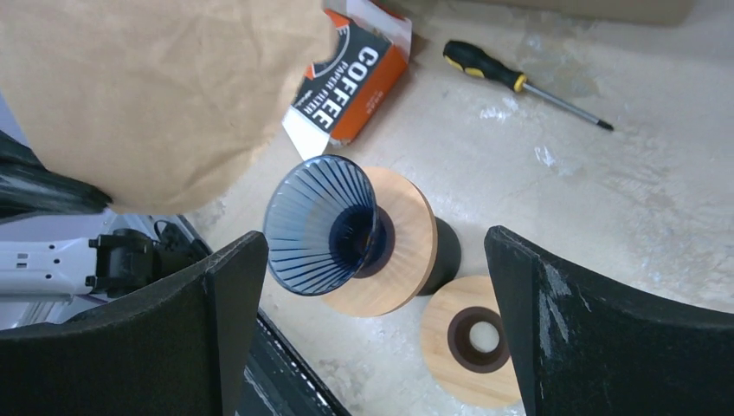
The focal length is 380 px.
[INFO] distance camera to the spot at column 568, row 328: 8.1 centimeters
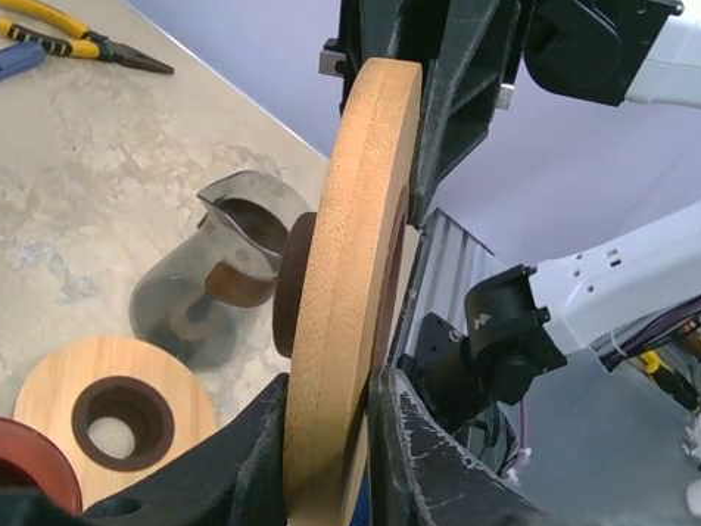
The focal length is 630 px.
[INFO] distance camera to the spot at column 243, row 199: 40.3 centimeters
